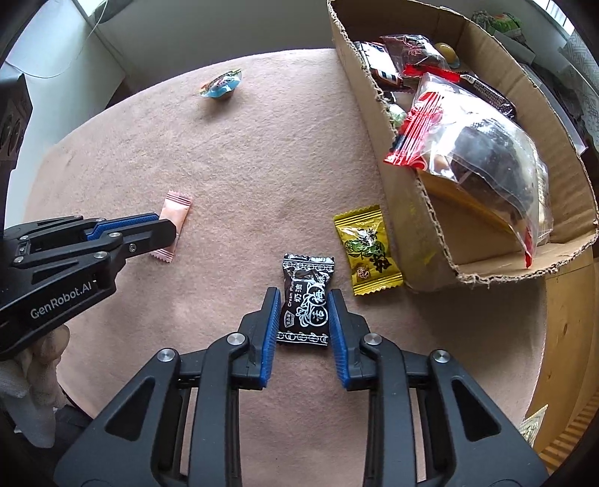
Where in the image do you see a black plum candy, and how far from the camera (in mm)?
(307,274), 123 mm

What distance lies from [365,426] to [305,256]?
11.4cm

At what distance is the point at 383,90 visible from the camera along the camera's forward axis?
0.136 metres

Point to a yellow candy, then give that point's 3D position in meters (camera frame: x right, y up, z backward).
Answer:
(367, 251), at (0.036, -0.008, -0.120)

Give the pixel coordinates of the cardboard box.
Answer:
(374, 112)

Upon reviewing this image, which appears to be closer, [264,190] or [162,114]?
[264,190]

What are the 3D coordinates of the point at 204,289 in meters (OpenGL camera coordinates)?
(-0.060, -0.033, -0.133)

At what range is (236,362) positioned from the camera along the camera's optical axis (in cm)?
7.0

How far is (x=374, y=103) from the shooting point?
9.3cm

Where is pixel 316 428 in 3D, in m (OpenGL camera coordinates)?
(0.009, -0.115, -0.103)

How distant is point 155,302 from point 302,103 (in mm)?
184

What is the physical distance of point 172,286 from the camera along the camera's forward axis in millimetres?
135

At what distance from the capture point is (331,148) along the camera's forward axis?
148 mm

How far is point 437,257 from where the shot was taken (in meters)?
0.069

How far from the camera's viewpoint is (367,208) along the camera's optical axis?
0.130 metres

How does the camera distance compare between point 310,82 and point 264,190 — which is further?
point 310,82

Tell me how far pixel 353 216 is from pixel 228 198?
0.266 feet

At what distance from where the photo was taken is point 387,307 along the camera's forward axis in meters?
0.118

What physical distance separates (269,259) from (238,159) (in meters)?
0.076

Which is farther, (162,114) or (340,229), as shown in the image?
(162,114)
